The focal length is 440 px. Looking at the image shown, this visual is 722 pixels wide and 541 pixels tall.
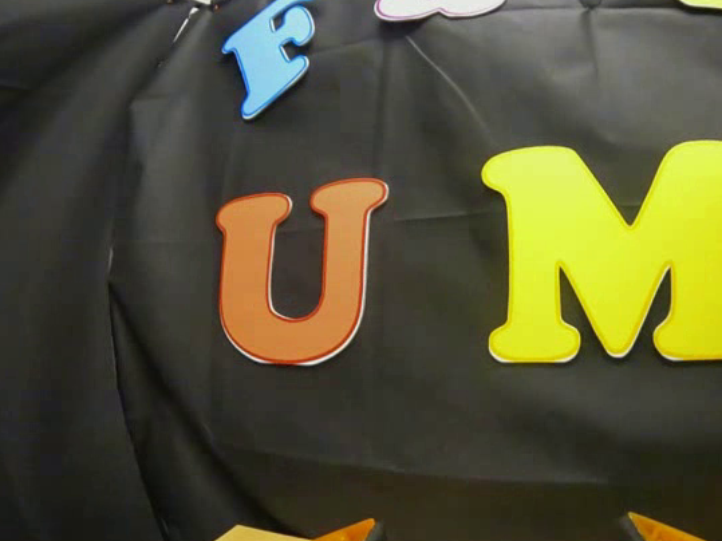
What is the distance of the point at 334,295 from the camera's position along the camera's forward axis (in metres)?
0.55

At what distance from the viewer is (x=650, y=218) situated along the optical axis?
1.257 ft

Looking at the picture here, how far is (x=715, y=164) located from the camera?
35.3 centimetres

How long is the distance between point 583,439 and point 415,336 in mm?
236

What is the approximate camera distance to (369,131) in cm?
56.3

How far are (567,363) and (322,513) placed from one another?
0.42m

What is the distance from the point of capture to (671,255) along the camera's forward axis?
368 mm

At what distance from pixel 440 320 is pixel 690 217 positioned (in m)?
0.32

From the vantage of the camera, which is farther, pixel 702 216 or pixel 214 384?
pixel 214 384

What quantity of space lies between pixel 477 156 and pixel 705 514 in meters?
0.59

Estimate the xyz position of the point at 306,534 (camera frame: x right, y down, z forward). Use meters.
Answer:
(-0.121, 0.441, 0.543)

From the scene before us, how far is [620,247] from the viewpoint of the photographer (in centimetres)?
39.4

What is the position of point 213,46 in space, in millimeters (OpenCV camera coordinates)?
(-349, -515, 739)

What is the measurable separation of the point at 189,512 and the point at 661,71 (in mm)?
1106

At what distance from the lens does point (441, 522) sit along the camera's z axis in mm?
451

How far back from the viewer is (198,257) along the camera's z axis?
0.66 m

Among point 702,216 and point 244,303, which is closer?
point 702,216

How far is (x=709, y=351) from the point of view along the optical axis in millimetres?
334

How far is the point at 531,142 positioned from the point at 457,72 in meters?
0.16

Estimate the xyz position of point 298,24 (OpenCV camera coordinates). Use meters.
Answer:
(-0.157, -0.492, 0.652)
